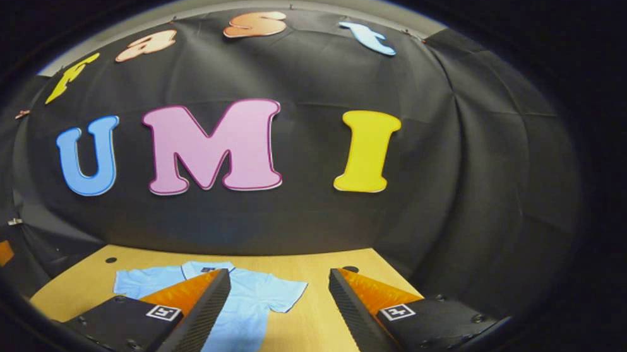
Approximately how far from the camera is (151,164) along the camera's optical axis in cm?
37.0

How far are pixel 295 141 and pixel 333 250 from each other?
44.8cm

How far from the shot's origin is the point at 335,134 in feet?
1.599

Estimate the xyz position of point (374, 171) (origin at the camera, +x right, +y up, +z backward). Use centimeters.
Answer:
(18.6, 1.9, -55.7)

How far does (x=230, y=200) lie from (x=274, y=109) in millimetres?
295

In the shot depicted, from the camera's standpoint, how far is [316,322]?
0.299 meters

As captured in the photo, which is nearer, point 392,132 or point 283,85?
point 283,85

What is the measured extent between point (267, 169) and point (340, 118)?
0.244 meters

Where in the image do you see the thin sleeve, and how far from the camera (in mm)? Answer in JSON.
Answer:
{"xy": [281, 294], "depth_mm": 388}

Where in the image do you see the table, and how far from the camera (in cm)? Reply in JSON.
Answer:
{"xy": [316, 339], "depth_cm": 24.2}

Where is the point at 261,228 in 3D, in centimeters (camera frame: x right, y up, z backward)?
(-15.2, -17.7, -53.7)

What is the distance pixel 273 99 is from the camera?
41.5cm

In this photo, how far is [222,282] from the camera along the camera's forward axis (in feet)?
0.342

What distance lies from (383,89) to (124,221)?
97.6 cm

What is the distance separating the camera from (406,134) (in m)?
0.535

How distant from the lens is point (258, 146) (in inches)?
17.53

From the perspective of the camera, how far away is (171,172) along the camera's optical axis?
39.5 centimetres

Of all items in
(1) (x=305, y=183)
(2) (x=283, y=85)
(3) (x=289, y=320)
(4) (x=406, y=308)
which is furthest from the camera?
(1) (x=305, y=183)
